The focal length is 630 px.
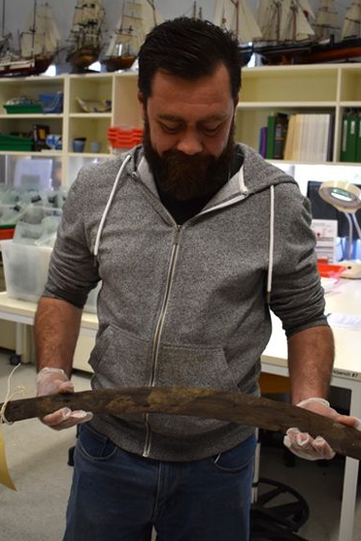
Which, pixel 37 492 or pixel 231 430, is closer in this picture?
pixel 231 430

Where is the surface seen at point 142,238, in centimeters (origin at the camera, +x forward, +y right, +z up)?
(115, -7, 6)

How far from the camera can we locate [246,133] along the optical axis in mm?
4836

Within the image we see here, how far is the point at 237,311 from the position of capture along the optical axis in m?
1.13

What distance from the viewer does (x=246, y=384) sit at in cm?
119

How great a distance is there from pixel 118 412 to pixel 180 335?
0.55 ft

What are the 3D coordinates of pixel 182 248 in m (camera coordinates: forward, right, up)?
(1.13, 0.00, 0.04)

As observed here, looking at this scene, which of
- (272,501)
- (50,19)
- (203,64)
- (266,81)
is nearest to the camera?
(203,64)

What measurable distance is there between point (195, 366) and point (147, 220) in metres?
0.28

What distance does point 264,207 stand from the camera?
44.9 inches

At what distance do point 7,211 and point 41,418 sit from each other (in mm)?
3431

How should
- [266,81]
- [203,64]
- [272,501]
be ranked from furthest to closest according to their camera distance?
[266,81]
[272,501]
[203,64]

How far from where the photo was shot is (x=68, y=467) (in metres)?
3.05

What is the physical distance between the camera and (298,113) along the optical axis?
176 inches

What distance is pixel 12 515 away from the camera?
2633 mm

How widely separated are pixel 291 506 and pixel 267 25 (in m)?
3.38

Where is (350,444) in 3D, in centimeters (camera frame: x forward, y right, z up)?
(97, 26, -26)

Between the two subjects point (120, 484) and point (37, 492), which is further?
point (37, 492)

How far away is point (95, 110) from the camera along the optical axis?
17.5ft

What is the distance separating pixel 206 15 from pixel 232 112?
14.1 feet

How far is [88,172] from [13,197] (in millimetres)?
3346

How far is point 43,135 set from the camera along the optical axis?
5.67 m

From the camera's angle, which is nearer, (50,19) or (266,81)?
(266,81)
